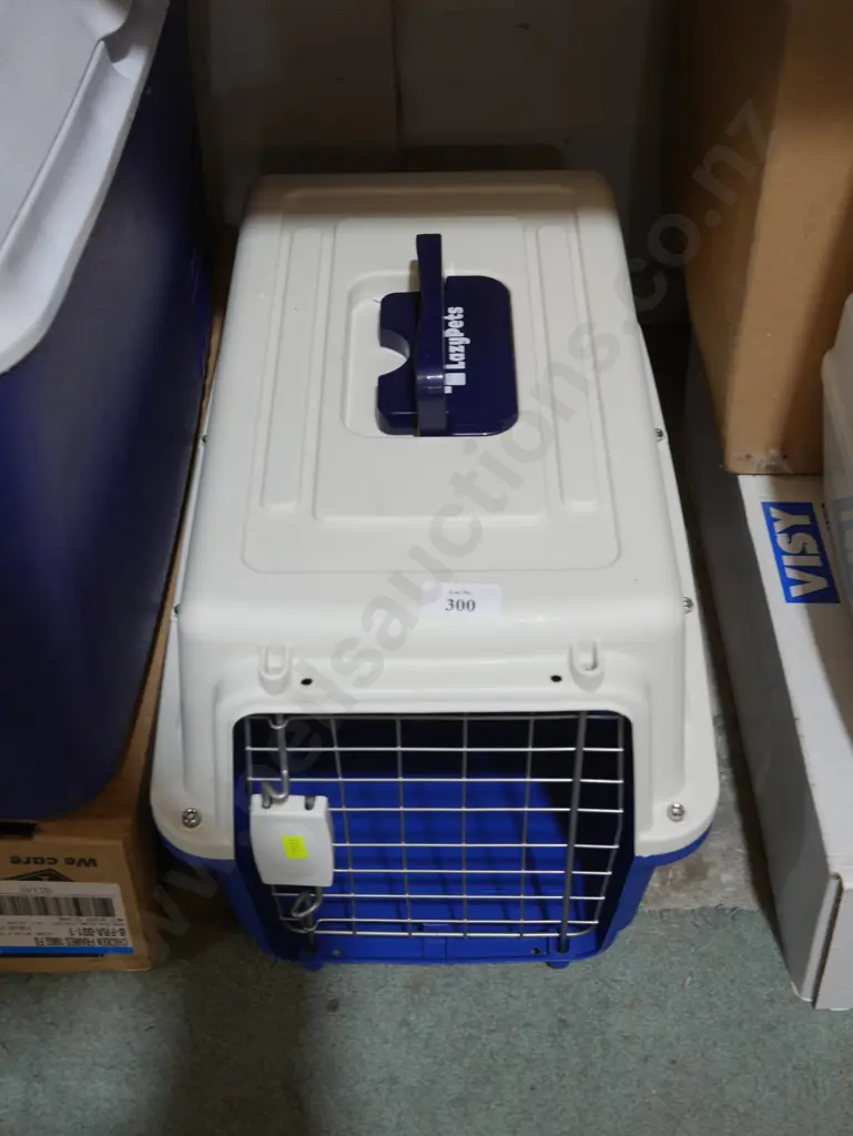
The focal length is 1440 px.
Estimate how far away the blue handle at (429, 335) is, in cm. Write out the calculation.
Endpoints: (427, 234), (430, 435)
True span ≈ 12.0 cm
Span in the image = sqrt((430 - 427)^2 + (435 - 234)^2) = 201 px
Depth = focal length * true span / span in the image = 1440 * 12.0 / 201 = 86.0 cm
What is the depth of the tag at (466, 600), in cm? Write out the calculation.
Endpoints: (424, 600), (502, 600)
True span ≈ 3.8 cm
Span in the image = 502 - 424 = 78 px
Depth = focal length * true span / span in the image = 1440 * 3.8 / 78 = 70.2 cm
